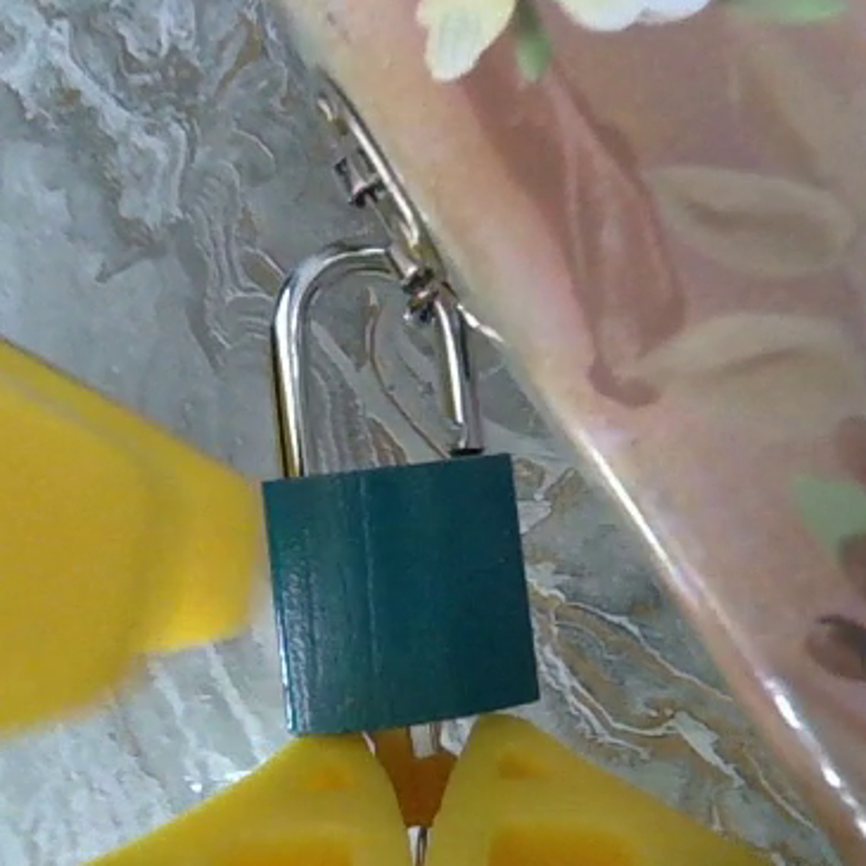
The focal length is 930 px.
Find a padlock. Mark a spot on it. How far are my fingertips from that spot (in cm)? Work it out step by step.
Where the fingertips would meet: pixel (417, 781), depth ≈ 9.3 cm
Padlock: pixel (399, 558), depth ≈ 8.9 cm
Forward = object depth − fingertip depth = 8.9 − 9.3 = -0.4 cm
Right of the fingertips ≈ -0.2 cm
Down from the fingertips ≈ -2.3 cm
Straight-line distance = √(forward² + right² + down²) = √((-0.4)² + (-0.2)² + (-2.3)²) = 2.3 cm
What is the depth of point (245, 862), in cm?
7.1
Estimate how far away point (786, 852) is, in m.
0.118
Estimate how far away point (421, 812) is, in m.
0.077
